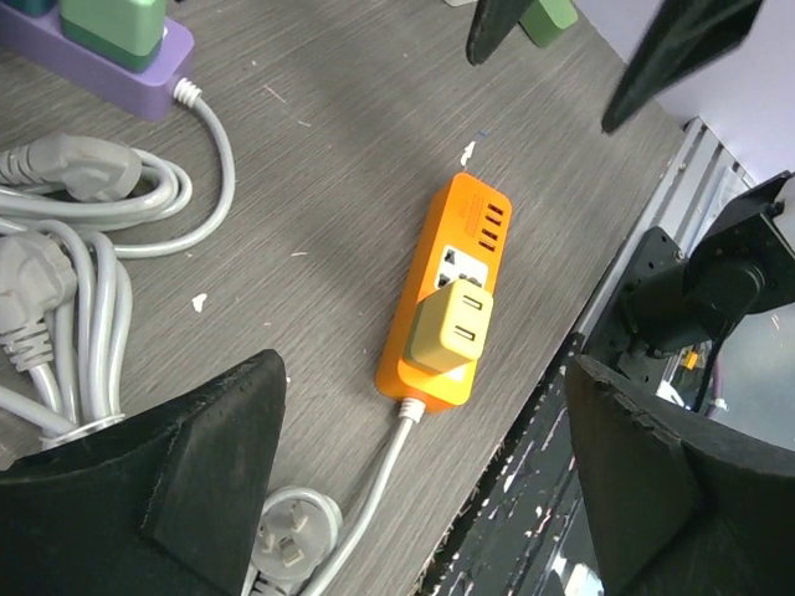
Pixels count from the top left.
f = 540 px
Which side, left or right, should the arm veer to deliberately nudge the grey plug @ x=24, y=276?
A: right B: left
B
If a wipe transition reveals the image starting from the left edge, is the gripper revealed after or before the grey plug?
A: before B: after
B
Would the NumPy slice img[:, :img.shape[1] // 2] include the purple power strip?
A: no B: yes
B
